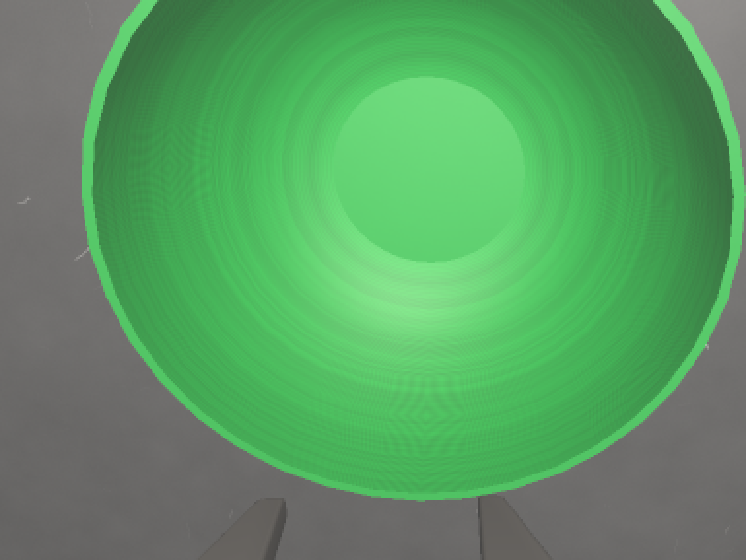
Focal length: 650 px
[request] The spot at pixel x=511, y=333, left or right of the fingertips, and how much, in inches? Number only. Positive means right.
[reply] +1.3
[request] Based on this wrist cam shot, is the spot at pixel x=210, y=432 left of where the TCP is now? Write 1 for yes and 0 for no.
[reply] 1
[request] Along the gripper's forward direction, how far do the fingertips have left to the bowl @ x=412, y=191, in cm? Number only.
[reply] 16.4
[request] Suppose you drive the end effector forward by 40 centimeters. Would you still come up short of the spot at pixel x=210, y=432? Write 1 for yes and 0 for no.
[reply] 0
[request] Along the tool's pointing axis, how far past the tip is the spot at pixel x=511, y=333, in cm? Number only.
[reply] 14.3
